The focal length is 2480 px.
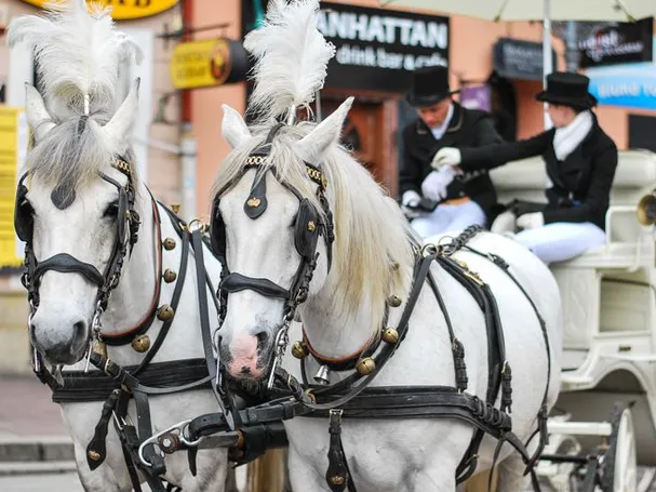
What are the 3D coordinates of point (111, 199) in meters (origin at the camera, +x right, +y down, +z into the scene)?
(-0.71, -0.15, 8.20)

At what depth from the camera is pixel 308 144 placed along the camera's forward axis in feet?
25.3

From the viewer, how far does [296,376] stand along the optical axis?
342 inches

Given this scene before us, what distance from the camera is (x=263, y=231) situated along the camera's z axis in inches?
288

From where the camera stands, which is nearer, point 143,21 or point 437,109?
point 437,109

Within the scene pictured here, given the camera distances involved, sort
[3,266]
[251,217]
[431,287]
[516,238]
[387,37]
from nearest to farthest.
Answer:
[251,217] < [431,287] < [516,238] < [3,266] < [387,37]

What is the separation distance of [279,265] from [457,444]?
1.45 meters

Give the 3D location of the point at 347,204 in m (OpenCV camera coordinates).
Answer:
(0.06, -0.13, 8.01)

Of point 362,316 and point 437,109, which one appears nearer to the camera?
point 362,316

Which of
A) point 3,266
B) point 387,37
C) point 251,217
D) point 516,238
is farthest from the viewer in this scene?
point 387,37

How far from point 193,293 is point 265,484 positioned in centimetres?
244

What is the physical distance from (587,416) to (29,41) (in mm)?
5847

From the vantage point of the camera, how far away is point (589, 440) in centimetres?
1421

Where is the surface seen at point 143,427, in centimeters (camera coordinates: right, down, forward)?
(-67, 65, 894)

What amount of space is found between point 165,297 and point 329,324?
1.18m

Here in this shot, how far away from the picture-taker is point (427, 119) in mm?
13159

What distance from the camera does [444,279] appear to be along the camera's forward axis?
360 inches

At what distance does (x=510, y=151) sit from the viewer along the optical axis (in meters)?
12.9

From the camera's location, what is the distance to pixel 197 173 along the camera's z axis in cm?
2826

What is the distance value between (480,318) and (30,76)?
52.8 feet

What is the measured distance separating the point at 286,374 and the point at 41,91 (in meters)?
1.65

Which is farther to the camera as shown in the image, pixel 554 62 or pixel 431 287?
pixel 554 62

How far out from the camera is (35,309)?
7790 millimetres
